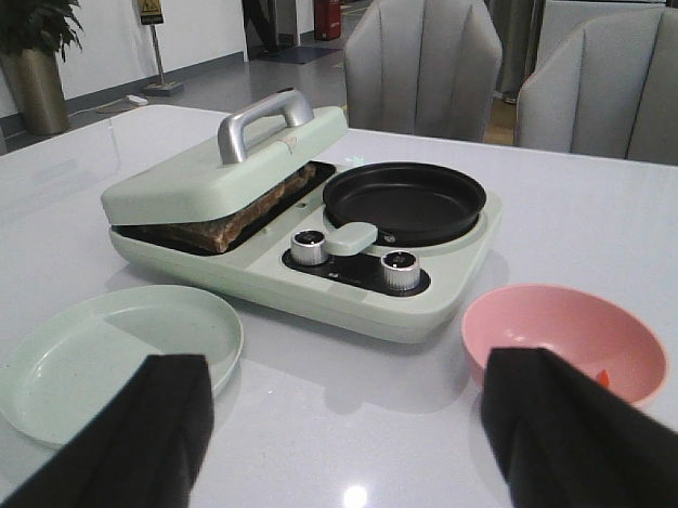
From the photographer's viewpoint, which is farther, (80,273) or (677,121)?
(677,121)

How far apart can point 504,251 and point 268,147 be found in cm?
28.1

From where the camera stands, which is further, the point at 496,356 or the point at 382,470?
the point at 382,470

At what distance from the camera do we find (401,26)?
1707 millimetres

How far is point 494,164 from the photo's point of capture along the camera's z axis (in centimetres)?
81.3

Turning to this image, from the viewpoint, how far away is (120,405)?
0.277 ft

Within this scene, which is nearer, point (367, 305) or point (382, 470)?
point (382, 470)

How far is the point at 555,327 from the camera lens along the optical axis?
425mm

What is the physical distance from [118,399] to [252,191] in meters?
0.388

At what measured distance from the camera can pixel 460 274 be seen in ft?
1.456

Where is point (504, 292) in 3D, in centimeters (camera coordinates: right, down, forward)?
(12.9, 3.0, 41.9)

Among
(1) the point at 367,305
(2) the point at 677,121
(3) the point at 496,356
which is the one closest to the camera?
(3) the point at 496,356

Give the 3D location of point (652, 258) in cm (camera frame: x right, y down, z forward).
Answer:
(33.1, 0.4, 57.1)

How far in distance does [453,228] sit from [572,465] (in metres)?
0.418

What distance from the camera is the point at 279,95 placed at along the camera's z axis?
0.525 m

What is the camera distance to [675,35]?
1117mm

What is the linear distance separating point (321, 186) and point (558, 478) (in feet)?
1.795

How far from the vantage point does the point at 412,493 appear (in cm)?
34.1

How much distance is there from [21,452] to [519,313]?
37.7cm

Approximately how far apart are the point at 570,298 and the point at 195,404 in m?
0.388

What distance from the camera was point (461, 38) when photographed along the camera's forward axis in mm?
1650

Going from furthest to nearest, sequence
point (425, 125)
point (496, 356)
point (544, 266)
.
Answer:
point (425, 125)
point (544, 266)
point (496, 356)

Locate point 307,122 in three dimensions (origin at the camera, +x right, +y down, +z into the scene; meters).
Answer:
(-0.033, -0.137, 0.553)
